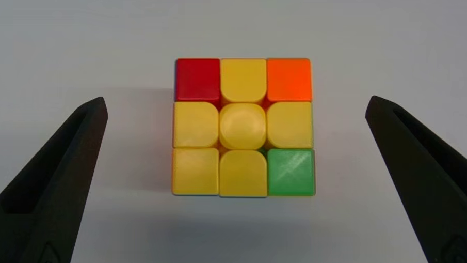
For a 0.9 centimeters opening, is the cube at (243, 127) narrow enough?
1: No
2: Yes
1

